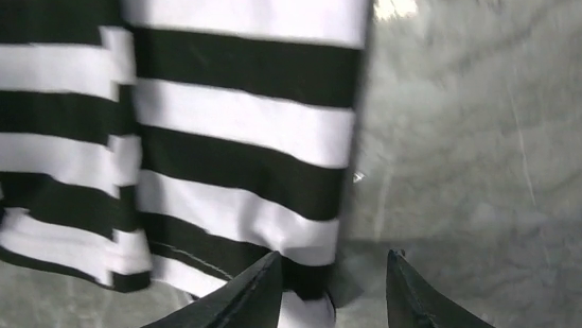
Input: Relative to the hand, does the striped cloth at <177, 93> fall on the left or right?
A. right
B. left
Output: B
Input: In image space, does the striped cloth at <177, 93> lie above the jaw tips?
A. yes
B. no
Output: A
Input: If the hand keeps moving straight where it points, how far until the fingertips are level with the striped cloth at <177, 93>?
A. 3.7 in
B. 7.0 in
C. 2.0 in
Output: C
